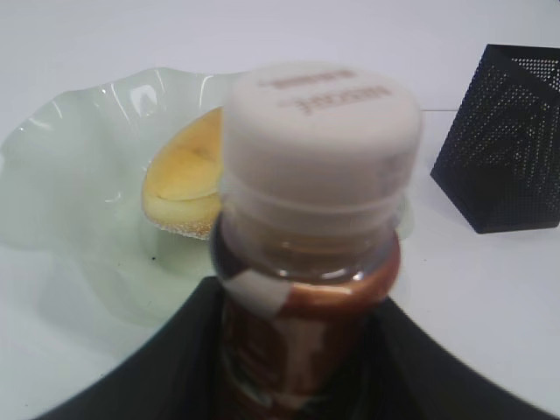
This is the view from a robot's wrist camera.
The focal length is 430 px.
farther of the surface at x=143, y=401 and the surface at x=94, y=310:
The surface at x=94, y=310.
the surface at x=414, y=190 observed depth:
33.7 cm.
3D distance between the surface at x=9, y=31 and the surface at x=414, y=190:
44.0 cm.
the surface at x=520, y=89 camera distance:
26.4 cm.
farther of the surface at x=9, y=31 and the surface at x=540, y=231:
The surface at x=9, y=31.
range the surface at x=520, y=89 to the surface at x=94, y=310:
27.3 cm.
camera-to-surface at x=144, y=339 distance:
21.0 cm.
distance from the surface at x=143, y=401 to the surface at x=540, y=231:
33.0 cm.
